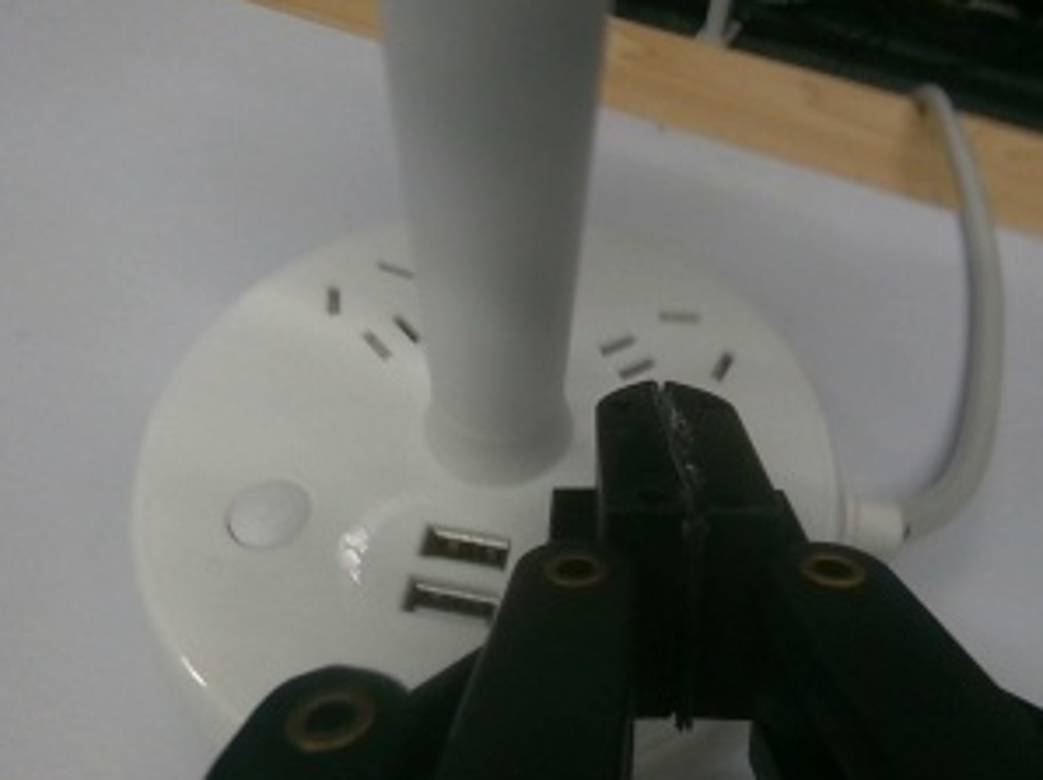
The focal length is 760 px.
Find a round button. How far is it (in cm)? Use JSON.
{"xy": [271, 505], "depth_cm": 11.5}
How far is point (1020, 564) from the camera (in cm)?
15.4
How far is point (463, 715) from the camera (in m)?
0.056
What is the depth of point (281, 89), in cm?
23.4
